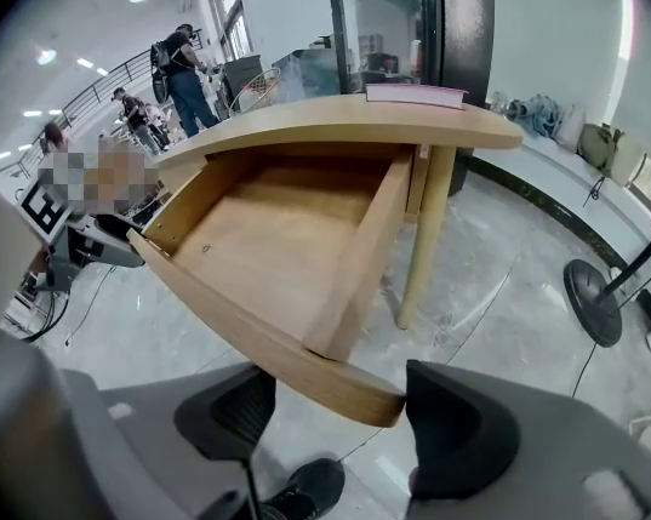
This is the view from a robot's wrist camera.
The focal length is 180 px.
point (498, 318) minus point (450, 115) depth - 241mm
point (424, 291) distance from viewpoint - 503mm
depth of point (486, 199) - 756mm
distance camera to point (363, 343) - 446mm
